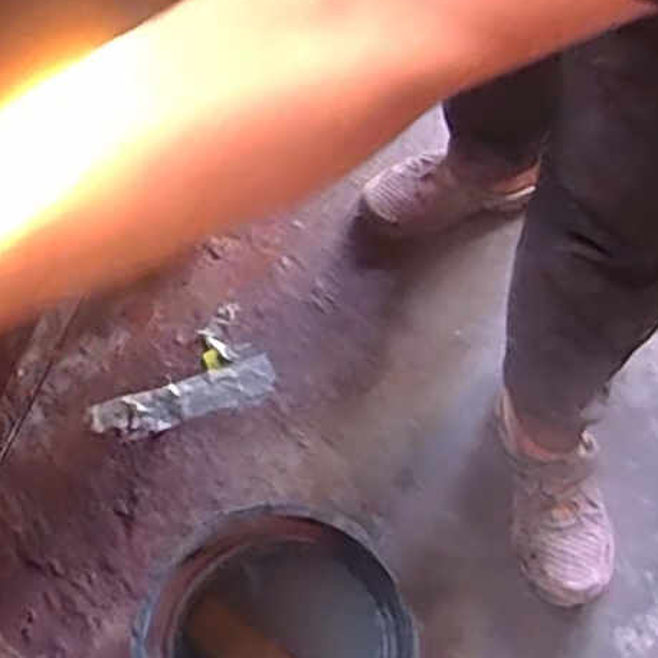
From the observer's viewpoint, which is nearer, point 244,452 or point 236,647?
point 236,647

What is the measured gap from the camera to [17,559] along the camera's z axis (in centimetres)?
104.3

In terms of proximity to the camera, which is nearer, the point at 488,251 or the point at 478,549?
the point at 478,549

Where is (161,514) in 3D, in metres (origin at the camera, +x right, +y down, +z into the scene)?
(-0.211, 0.234, 1.060)

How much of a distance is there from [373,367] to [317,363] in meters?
0.077

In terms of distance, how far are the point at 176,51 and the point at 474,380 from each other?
89.2 centimetres

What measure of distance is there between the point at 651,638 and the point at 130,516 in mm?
625

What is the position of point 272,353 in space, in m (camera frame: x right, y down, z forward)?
(-0.078, 0.034, 1.164)

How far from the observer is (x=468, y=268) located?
3.982 ft

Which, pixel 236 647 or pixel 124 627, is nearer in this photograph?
pixel 236 647

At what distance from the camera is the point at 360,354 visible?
118.8cm

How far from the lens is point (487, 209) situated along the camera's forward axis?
3.855 ft

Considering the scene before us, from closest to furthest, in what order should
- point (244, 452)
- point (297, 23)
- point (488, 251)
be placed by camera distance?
1. point (297, 23)
2. point (244, 452)
3. point (488, 251)

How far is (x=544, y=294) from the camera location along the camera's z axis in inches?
34.67

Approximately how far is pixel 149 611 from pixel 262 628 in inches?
5.85

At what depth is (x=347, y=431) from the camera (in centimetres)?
113.0

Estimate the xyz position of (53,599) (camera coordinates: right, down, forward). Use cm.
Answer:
(-33.8, 33.3, 102.2)

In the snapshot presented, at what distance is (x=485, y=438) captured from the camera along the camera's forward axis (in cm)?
108.7

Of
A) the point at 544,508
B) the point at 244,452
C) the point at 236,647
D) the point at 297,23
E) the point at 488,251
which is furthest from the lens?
the point at 488,251

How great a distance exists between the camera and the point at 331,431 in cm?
112.1

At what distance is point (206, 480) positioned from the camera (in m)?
1.074

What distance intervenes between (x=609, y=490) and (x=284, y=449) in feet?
1.332

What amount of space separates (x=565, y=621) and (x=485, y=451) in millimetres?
211
